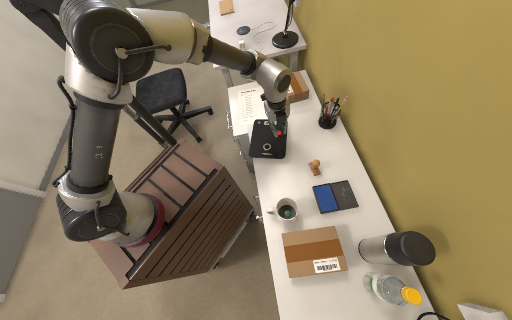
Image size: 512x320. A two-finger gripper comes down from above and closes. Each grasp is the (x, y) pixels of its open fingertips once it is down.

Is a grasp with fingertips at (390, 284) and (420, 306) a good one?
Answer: Yes

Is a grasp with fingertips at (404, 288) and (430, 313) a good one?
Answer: No

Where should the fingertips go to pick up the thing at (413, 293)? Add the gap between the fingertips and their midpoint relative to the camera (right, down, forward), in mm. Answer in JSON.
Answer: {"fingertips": [[405, 281], [406, 307]], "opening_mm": 52, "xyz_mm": [343, 308, 426]}

